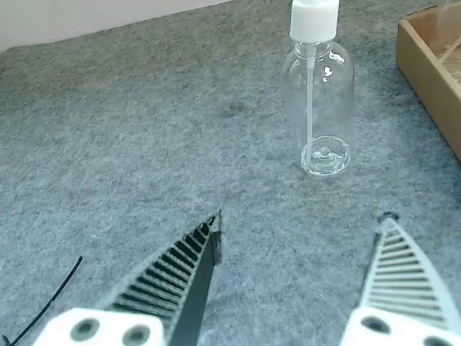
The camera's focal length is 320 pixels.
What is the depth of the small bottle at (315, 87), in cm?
17.6
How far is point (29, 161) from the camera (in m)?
0.348
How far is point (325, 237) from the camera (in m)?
0.213
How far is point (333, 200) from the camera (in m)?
0.226
